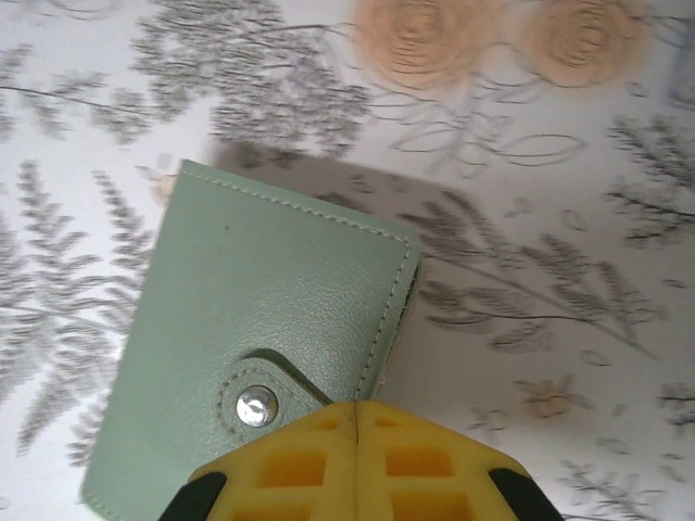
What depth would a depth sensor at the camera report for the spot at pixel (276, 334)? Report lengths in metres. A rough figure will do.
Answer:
roughly 0.10 m
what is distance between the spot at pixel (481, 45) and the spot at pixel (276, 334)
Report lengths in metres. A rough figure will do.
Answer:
roughly 0.10 m
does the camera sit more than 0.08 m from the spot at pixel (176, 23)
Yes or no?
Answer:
yes
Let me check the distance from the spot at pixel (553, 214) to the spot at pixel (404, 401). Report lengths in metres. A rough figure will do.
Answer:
roughly 0.07 m
